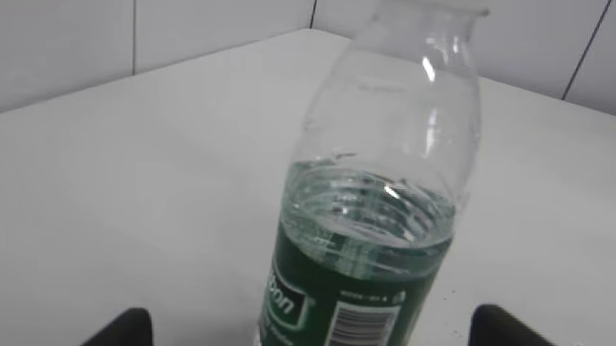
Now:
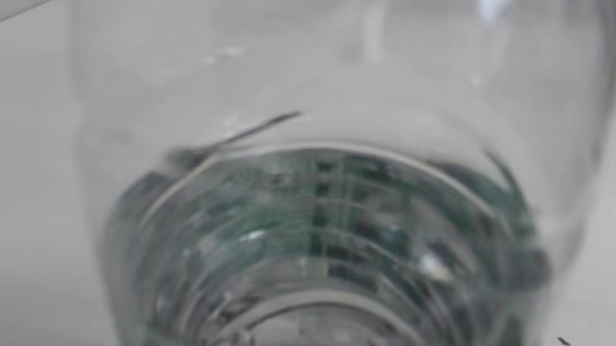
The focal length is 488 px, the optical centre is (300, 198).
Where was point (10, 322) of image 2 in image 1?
[237, 240]
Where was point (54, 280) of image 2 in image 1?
[258, 227]
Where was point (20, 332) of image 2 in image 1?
[242, 247]
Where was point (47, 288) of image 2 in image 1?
[255, 230]
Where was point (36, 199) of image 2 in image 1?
[246, 180]
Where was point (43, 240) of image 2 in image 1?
[251, 204]
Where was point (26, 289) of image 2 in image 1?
[244, 227]
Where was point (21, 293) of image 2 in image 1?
[241, 228]
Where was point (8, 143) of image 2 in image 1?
[229, 143]
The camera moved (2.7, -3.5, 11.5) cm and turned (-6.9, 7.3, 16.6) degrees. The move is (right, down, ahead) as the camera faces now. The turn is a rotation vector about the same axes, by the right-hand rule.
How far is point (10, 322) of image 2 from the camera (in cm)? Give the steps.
In image 1: (237, 240)
Lens distortion: small
With the camera's turn undone = (237, 240) rotated by (6.9, -7.3, -16.6) degrees = (180, 208)
Disparity in x = 180 - 10 = 170 px
Pixels from centre = 180 - 300 = -120 px
Depth = (focal length * move right - pixels from centre * move ahead) / disparity = (488 * 2.7 - (-120) * 11.5) / 170 = (1317.6 - (-1380)) / 170 = 2697.6 / 170 = 15.9 cm
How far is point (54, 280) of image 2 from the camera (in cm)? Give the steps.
In image 1: (258, 227)
Lens distortion: small
With the camera's turn undone = (258, 227) rotated by (6.9, -7.3, -16.6) degrees = (197, 189)
Disparity in x = 197 - 54 = 143 px
Pixels from centre = 197 - 300 = -103 px
Depth = (focal length * move right - pixels from centre * move ahead) / disparity = (488 * 2.7 - (-103) * 11.5) / 143 = (1317.6 - (-1184.5)) / 143 = 2502.1 / 143 = 17.5 cm
